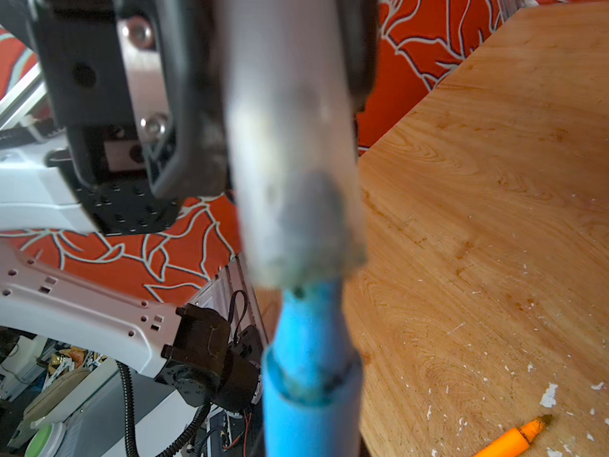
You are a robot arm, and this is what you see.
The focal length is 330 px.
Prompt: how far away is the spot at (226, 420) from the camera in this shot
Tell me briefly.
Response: Looks like 44.6 cm.

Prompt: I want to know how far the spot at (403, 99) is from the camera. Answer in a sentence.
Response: I'd estimate 69.8 cm.

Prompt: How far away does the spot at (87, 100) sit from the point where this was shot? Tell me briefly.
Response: About 9.9 cm from the camera.

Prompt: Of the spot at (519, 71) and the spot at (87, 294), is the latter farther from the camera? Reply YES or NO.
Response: NO.

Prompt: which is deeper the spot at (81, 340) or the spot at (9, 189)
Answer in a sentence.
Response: The spot at (81, 340) is farther.

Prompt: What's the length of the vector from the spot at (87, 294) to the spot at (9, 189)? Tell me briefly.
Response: Just about 14.6 cm.

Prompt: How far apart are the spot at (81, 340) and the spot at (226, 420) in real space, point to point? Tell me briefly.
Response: 21.7 cm

